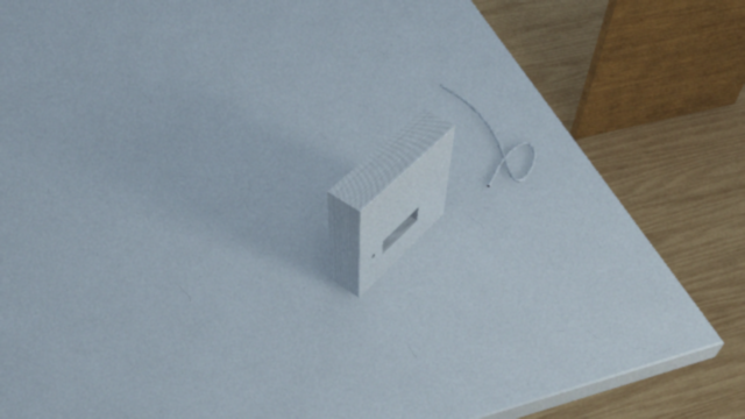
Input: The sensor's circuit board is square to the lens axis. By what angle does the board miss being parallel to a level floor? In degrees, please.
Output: 42 degrees
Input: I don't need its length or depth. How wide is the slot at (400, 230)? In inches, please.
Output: 0.8 in
